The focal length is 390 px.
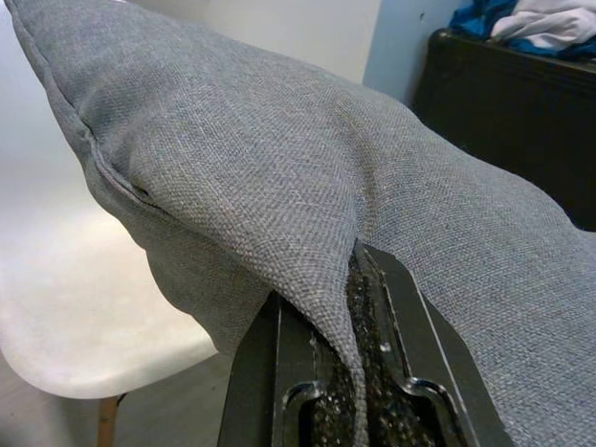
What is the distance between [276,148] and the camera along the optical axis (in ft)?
0.339

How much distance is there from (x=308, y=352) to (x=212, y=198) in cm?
4.0

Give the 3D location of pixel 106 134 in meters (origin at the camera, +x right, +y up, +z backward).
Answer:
(-0.073, 0.034, -0.146)

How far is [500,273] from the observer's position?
0.105 meters

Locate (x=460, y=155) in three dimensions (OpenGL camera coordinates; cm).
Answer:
(6.0, 2.5, -14.3)

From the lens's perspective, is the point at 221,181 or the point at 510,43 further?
the point at 510,43

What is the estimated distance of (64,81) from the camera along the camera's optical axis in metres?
0.181

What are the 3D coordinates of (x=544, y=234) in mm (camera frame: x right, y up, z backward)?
(77, -3, -119)

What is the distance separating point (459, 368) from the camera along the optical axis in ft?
0.204

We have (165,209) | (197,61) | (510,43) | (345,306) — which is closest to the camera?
(345,306)

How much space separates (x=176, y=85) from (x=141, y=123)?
0.061ft

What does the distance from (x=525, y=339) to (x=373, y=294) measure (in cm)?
4.5

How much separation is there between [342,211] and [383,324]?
0.031 m

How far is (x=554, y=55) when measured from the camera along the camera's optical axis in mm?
512

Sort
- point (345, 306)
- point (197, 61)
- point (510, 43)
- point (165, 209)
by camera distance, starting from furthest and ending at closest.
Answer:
point (510, 43), point (197, 61), point (165, 209), point (345, 306)

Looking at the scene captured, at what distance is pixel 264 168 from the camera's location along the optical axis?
9.4 cm

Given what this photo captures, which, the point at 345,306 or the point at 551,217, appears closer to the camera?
the point at 345,306

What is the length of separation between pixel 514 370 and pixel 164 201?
0.090m

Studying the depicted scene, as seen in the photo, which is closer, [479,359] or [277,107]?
[479,359]

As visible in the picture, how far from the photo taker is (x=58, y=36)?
198mm

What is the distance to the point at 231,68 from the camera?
15.1 cm

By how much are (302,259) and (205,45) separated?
0.453 feet

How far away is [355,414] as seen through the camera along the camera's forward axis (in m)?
0.061
